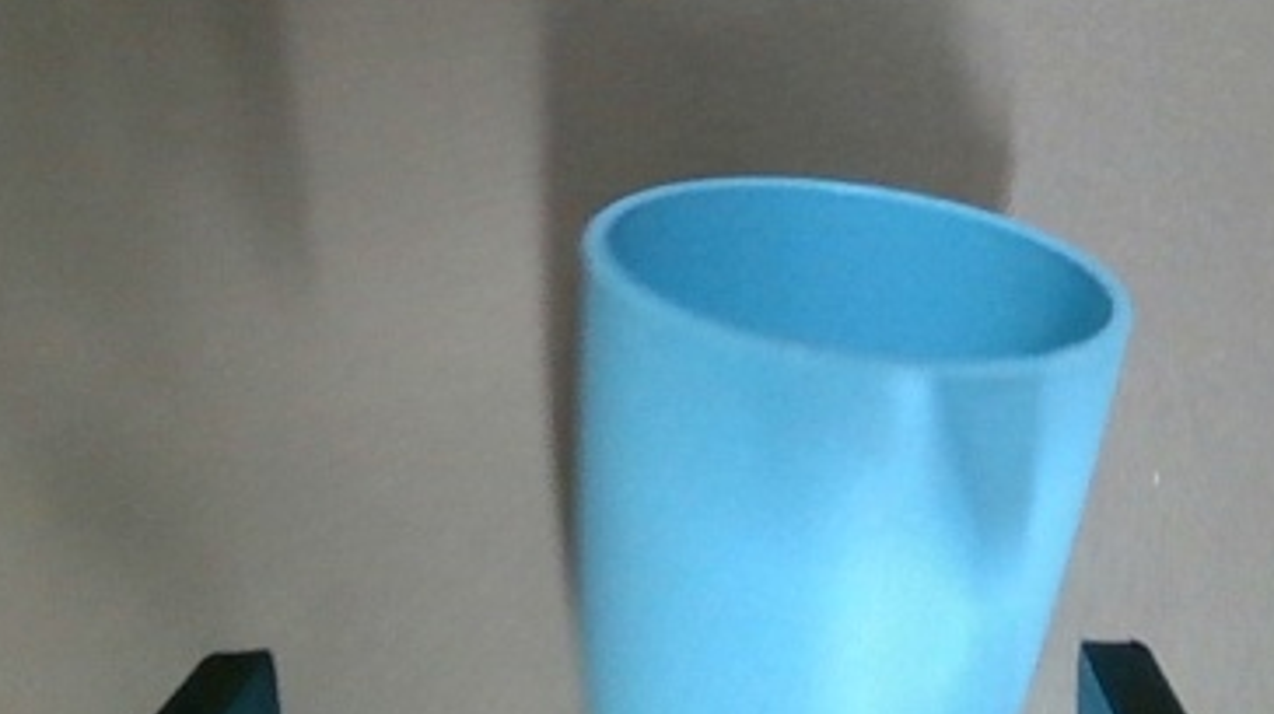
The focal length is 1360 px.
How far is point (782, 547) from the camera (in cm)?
15.7
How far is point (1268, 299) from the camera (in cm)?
23.1
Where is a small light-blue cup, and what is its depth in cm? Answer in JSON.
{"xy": [845, 390], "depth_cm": 15.0}
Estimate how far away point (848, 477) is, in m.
0.153
